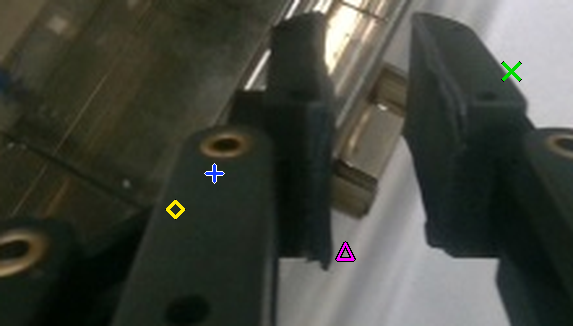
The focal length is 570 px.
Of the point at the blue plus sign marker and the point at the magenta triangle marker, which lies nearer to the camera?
point at the blue plus sign marker

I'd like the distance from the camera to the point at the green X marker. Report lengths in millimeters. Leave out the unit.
214

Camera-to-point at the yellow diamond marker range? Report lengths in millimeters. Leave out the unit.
70

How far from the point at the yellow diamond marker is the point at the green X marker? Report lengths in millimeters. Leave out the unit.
181

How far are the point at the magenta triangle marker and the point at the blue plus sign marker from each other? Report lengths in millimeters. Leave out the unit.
135

